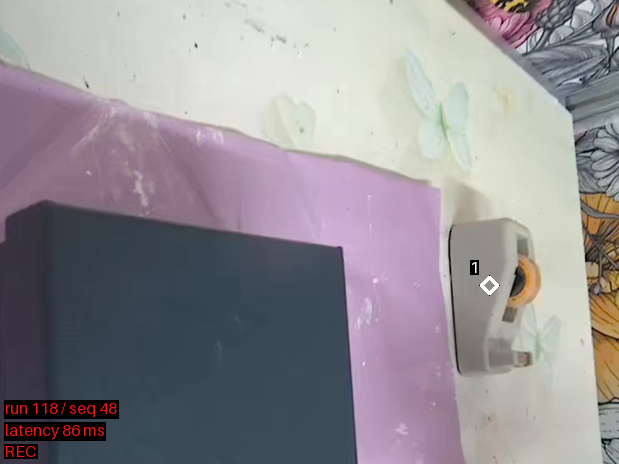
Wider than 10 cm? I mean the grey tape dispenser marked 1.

No.

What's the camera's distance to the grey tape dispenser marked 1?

~44.3 cm.

